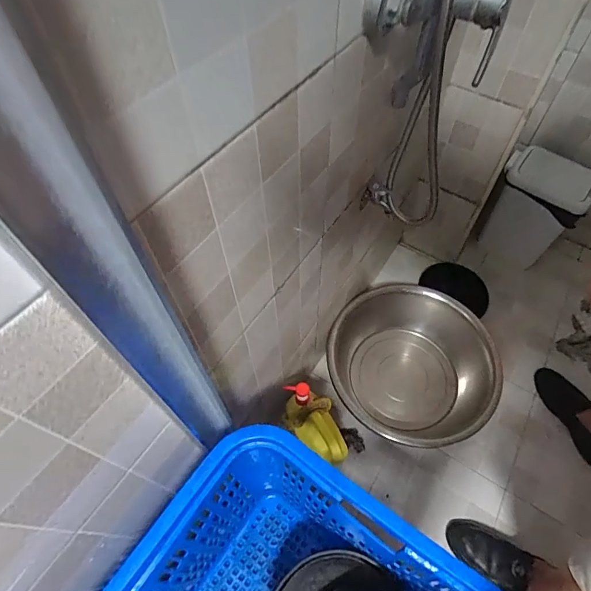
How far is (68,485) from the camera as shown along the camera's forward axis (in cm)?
40.6

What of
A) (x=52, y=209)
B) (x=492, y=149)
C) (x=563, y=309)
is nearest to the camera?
(x=52, y=209)

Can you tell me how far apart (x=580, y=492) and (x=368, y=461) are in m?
0.516

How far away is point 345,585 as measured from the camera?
653mm

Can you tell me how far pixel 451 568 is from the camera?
490 millimetres

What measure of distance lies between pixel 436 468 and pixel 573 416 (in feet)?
1.365

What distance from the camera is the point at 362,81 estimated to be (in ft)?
1.783

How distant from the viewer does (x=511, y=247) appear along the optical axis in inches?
50.90

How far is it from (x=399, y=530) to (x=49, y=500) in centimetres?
40.2

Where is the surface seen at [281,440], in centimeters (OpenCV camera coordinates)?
(-1.9, 21.0, 58.1)

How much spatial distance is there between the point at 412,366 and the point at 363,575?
622 mm

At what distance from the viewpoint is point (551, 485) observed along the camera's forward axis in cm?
96.0

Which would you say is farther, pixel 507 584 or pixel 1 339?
pixel 507 584

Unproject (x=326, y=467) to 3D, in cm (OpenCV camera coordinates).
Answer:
(4.6, 24.2, 56.3)

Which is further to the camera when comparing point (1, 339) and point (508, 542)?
point (508, 542)

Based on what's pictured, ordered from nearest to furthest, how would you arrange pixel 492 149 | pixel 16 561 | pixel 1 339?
1. pixel 1 339
2. pixel 16 561
3. pixel 492 149

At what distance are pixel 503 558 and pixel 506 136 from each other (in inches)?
40.05

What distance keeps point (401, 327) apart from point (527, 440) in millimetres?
451

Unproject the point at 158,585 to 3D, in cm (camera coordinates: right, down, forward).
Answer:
(-18.3, 39.3, 55.8)

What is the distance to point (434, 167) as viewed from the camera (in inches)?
26.23

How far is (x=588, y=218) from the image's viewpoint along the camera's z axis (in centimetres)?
113.4

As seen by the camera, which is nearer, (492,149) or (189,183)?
(189,183)

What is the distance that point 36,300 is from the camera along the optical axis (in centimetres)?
27.5
